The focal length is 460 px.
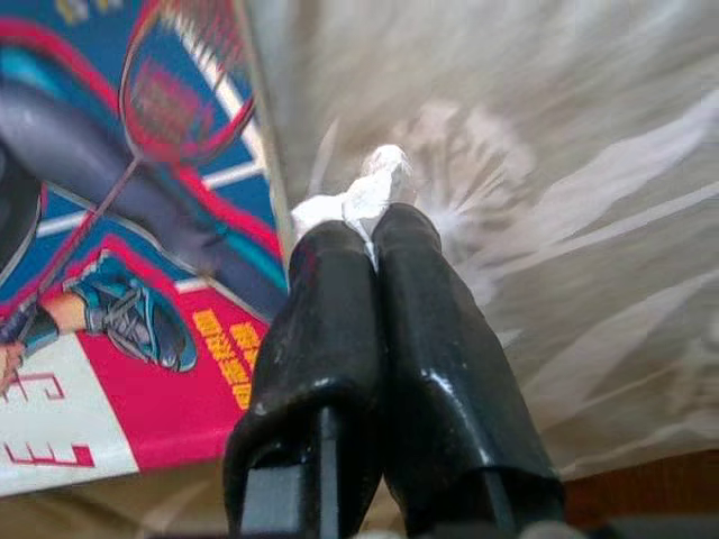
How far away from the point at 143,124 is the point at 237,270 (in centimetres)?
5.0

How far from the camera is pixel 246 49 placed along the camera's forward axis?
12.9cm

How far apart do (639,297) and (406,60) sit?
0.101m

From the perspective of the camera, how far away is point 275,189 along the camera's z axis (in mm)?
127

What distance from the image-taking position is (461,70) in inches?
5.20

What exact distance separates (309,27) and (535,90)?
68 millimetres

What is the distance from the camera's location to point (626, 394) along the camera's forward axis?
0.145 metres

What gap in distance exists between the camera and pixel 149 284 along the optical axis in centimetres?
13.3

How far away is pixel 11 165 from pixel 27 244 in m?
0.023

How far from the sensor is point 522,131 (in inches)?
5.24

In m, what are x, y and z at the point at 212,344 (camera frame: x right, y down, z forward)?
(-0.043, 0.024, 0.133)

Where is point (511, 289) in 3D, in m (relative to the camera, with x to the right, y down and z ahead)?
(0.046, 0.008, 0.140)

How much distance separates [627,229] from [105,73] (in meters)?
0.158

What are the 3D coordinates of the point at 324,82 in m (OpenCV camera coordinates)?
(-0.011, -0.053, 0.132)

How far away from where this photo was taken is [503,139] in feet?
0.437

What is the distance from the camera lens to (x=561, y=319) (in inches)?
5.55

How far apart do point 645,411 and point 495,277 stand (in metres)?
0.067

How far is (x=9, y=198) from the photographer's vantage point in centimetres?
13.2
